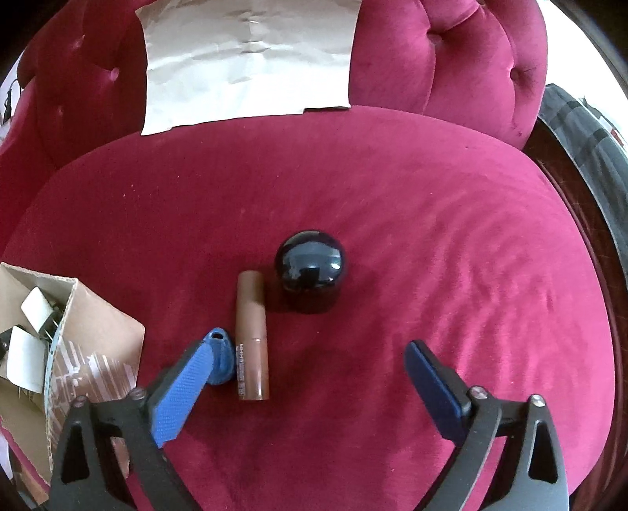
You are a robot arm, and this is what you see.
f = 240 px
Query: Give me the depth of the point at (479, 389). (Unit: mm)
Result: 64
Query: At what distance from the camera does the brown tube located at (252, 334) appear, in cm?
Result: 12.3
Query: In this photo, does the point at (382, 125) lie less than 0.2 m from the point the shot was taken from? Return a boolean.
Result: False
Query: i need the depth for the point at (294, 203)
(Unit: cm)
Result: 18.1
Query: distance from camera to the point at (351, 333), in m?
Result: 0.137
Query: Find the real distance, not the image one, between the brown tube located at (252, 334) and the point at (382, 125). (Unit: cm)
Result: 27.4
